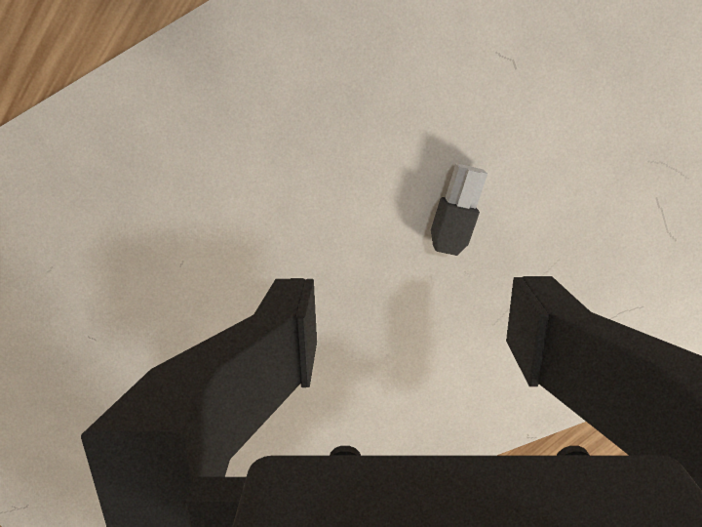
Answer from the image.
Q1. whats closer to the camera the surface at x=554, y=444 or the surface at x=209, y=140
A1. the surface at x=209, y=140

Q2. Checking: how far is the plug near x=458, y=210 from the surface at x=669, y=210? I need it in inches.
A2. approximately 3.7 in

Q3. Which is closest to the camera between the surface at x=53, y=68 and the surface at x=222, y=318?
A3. the surface at x=53, y=68

